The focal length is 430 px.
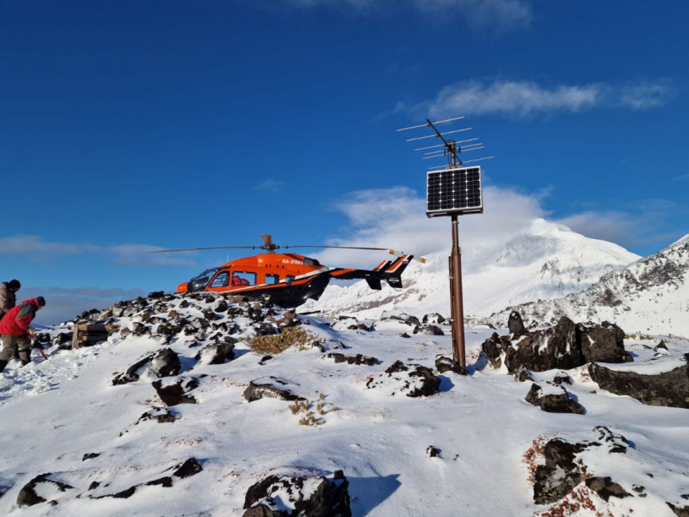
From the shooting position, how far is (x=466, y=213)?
337 inches

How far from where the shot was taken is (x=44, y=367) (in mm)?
11863

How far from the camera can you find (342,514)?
3899 millimetres

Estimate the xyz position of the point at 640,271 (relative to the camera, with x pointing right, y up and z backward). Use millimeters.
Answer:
(32575, -1475, -48384)

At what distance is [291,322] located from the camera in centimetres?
1431

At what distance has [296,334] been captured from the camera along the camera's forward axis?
39.8ft

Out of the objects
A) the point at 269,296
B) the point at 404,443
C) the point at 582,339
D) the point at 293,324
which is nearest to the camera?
the point at 404,443

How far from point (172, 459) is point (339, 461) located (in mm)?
2145

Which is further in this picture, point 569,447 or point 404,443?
point 404,443

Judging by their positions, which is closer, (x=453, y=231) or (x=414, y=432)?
(x=414, y=432)

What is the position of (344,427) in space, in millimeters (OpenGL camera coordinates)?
(-11, -2319, -5964)

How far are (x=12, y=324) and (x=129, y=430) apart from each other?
8.05 m

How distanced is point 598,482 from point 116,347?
13239mm

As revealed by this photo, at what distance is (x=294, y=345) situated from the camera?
11.7 meters

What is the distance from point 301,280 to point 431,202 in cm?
1260

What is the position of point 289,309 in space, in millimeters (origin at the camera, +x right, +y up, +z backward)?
(-2435, -2247, -18945)

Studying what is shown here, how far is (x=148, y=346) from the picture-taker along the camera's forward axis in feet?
42.5

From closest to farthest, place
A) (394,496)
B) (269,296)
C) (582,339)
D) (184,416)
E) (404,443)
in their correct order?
1. (394,496)
2. (404,443)
3. (184,416)
4. (582,339)
5. (269,296)

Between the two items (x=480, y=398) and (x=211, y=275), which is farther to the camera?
(x=211, y=275)

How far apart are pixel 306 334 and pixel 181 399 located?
496 cm

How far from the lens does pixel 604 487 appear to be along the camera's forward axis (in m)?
3.81

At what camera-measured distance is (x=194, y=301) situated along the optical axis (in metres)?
17.9

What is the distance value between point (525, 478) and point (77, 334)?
1398cm
